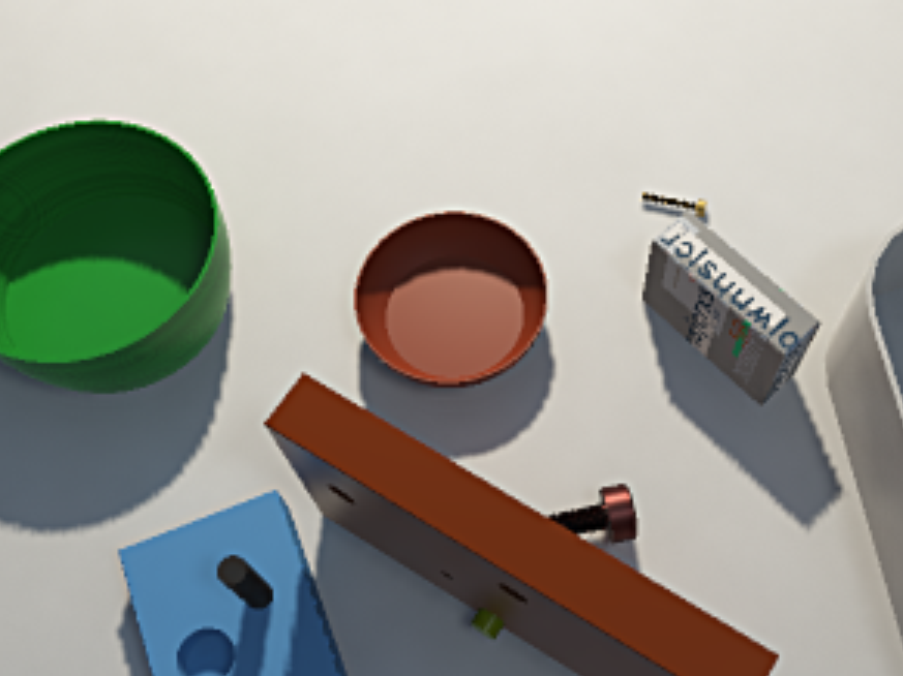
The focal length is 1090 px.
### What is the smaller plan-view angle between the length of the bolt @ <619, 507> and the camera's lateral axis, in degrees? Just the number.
10

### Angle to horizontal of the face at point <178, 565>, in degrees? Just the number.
0

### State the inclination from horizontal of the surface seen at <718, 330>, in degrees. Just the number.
90

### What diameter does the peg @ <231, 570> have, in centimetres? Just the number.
1.0

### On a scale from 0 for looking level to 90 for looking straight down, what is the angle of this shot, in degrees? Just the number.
63

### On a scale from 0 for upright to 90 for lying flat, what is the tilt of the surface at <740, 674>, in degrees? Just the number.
90

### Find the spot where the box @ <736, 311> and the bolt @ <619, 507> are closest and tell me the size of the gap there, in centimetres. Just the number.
7.0

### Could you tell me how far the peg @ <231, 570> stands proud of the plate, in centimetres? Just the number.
4.0

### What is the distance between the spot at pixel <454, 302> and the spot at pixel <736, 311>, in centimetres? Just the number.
12.7

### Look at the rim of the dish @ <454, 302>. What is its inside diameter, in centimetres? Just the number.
8.0

